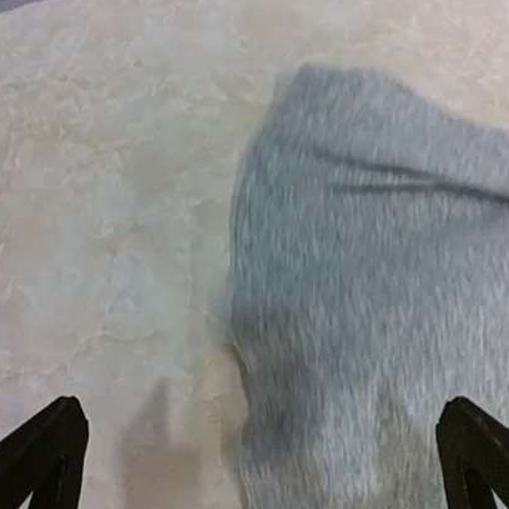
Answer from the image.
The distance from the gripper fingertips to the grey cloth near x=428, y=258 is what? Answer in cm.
14.1 cm
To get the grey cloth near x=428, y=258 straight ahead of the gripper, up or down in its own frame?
down
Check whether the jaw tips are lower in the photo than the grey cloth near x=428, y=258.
yes
